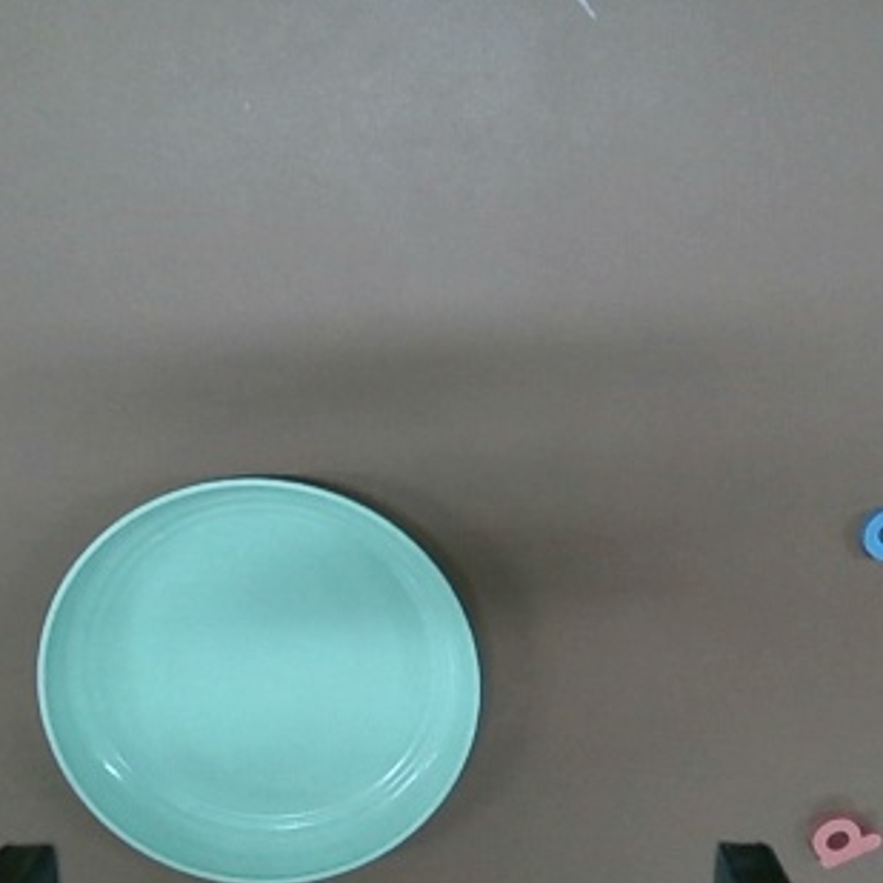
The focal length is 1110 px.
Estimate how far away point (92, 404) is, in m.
0.494
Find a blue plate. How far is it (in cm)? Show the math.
Location: (258, 652)
Opposite edges: (38, 682), (478, 682)
Size in pixels = 478 - 38 = 440 px
True size ~ 19.7 cm
Distance = focal length * true size / size in pixels = 1110 * 19.7 / 440 = 49.7 cm
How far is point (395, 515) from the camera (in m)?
0.510
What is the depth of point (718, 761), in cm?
54.1
